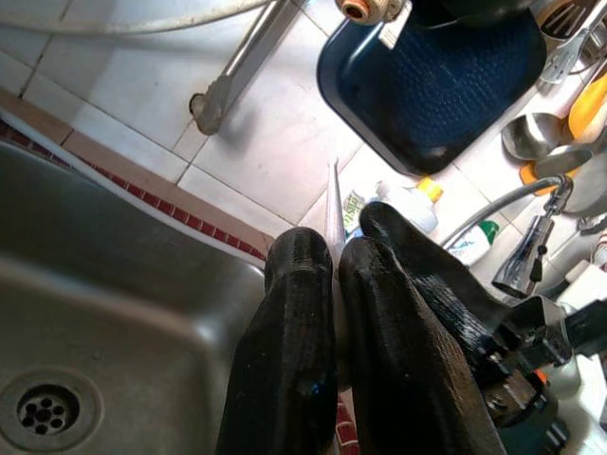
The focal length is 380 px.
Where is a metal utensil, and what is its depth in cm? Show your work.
Pixel: (532, 135)
Edge pixels: (526, 115), (543, 157)
Size in pixels = √((543 - 526)² + (157 - 115)²) = 45 px
Real size ≈ 7.2 cm
Distance = focal length · real size / size in pixels = 380 · 7.2 / 45 = 60.8 cm
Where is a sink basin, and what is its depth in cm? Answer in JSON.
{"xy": [125, 313], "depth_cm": 45.8}
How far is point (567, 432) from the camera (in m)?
0.131
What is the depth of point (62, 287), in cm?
41.9
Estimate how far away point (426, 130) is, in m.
0.521
